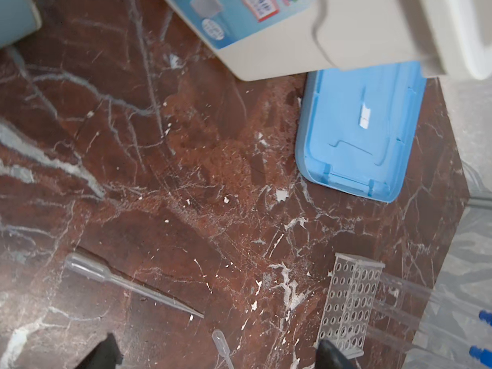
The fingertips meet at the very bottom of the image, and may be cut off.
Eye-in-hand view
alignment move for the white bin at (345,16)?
Move 6.7 cm right and 10.5 cm up to align with the white bin at (345,16).
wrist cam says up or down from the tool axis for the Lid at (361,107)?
Move up in the image.
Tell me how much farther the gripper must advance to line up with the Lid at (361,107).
Roughly 31.0 cm ahead of the tips.
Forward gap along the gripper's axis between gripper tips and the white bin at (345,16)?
9.6 cm in the pointing direction.
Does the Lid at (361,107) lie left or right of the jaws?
Confirmed: right.
